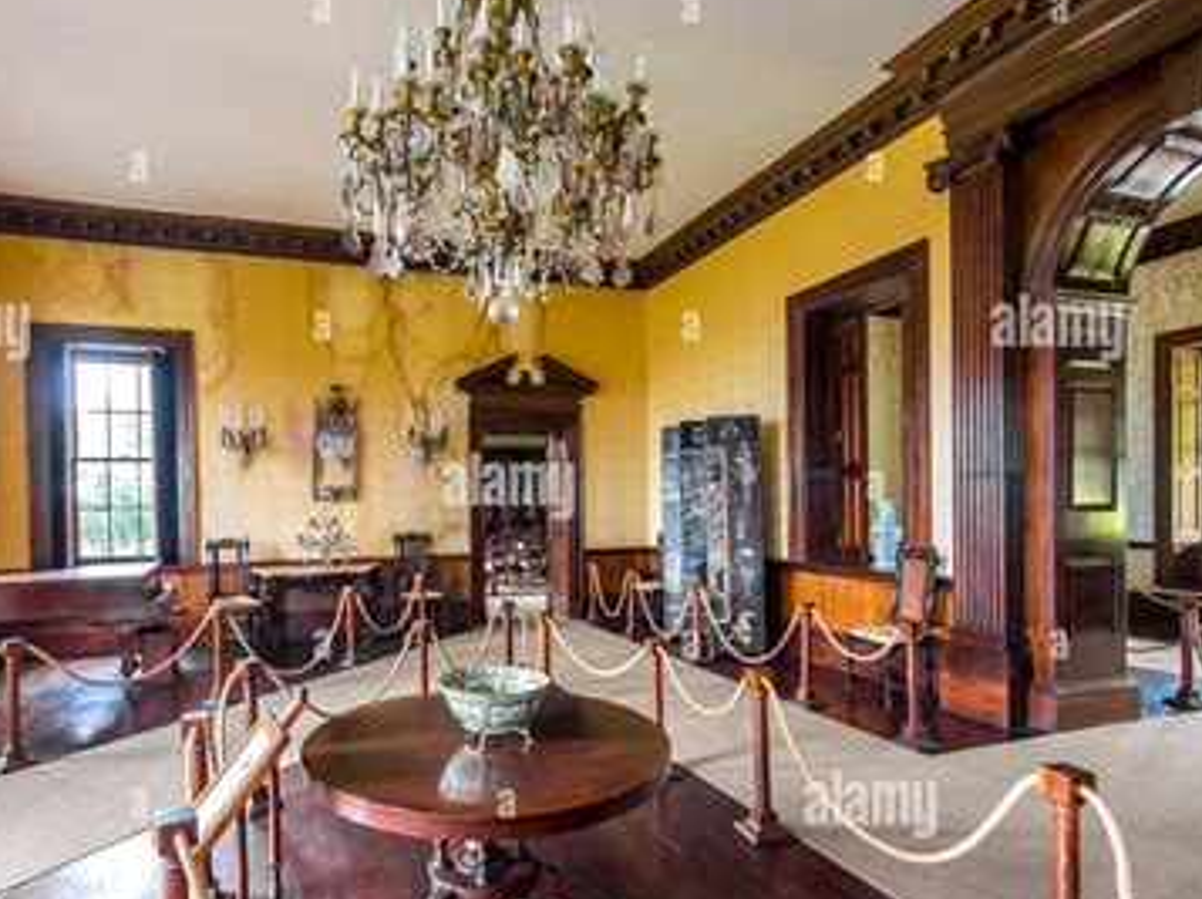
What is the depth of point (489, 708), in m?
2.60
